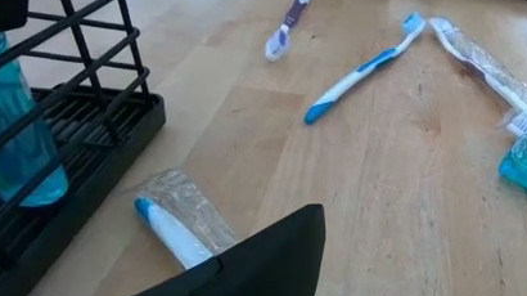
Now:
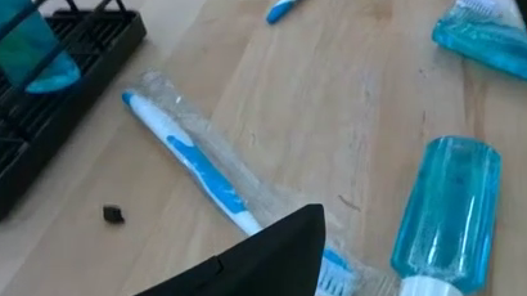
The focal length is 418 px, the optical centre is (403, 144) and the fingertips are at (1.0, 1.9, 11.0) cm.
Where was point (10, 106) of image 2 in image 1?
[0, 227]
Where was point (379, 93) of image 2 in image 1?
[443, 222]
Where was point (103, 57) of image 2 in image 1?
[116, 152]
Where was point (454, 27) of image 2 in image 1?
[524, 162]
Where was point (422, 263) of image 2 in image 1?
out of view
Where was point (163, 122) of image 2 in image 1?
[190, 246]
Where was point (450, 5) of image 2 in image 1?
[504, 128]
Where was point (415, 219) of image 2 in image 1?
out of view
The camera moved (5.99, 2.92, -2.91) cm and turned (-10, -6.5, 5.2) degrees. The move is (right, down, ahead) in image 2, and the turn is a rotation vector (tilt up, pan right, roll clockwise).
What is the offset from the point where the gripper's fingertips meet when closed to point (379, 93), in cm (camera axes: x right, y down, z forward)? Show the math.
Same point in image 1: (443, 222)
Lens distortion: small
Without the rotation = (443, 222) rotated by (10, 6.5, -5.2) degrees = (494, 143)
Disparity in x = 494 - 379 = 115 px
Pixels from centre = 494 - 403 = 91 px
Depth = (focal length * move right - pixels from centre * move ahead) / disparity = (418 * 5.99 - 91 * (-2.91)) / 115 = (2503.82 - (-264.81)) / 115 = 2768.63 / 115 = 24.1 cm
Right of the camera = (x - centre x) * depth / focal length = (379 - 403) * 24.1 / 418 = -1.4 cm
Down from the camera = (y - centre y) * depth / focal length = (93 - 144) * 24.1 / 418 = -2.9 cm
From the fingertips = (right, down, depth) - fingertips = (-1.4, -2.9, 24.1) - (1.0, 1.9, 11.0) = (-2.4, -4.8, 13.1) cm
Between the fingers? no
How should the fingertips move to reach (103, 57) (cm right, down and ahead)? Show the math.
Same point in image 1: (116, 152)
Lens distortion: small
Without the rotation = (116, 152) rotated by (10, 6.5, -5.2) degrees = (178, 103)
Disparity in x = 178 - 103 = 75 px
Pixels from centre = 178 - 403 = -225 px
Depth = (focal length * move right - pixels from centre * move ahead) / disparity = (418 * 5.99 - (-225) * (-2.91)) / 75 = (2503.82 - 654.75) / 75 = 1849.07 / 75 = 24.7 cm
Right of the camera ~ -17.9 cm
Down from the camera ~ -5.2 cm
From the fingertips = (right, down, depth) - fingertips = (-17.9, -5.2, 24.7) - (1.0, 1.9, 11.0) = (-18.9, -7.1, 13.7) cm
Between the fingers? no
